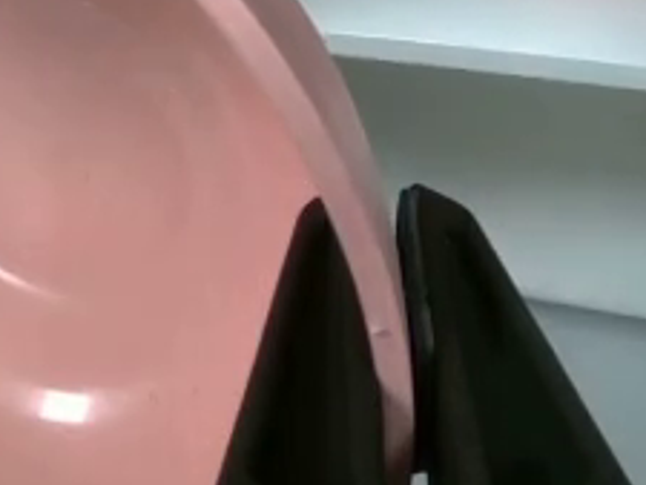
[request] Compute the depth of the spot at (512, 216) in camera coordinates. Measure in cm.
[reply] approximately 58.5 cm
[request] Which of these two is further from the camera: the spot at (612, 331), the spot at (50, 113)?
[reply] the spot at (612, 331)
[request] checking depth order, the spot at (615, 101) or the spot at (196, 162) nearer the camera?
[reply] the spot at (196, 162)
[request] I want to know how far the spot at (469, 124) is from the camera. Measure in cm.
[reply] approximately 60.3 cm
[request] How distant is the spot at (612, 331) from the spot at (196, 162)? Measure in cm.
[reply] approximately 56.5 cm
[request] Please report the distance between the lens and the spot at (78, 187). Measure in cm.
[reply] approximately 16.2 cm
